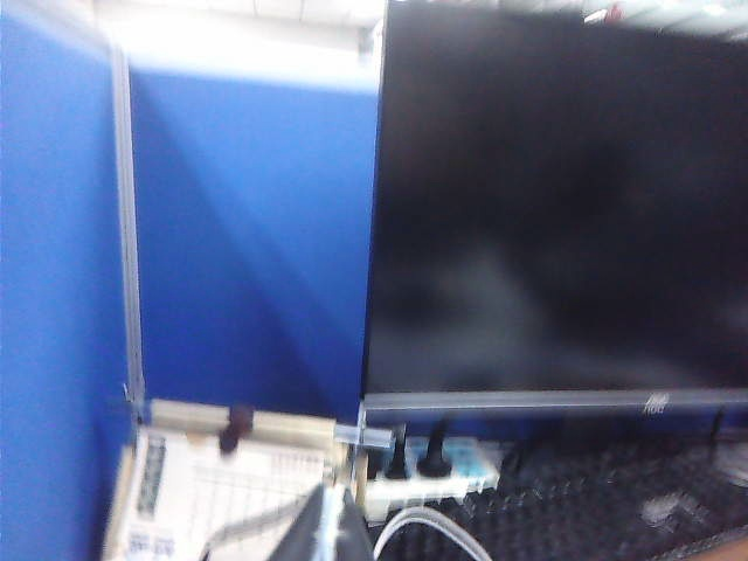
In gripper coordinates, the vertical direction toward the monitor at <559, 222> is down.
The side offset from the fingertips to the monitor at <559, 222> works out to 6 in to the right.
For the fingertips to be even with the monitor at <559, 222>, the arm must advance 15 in.
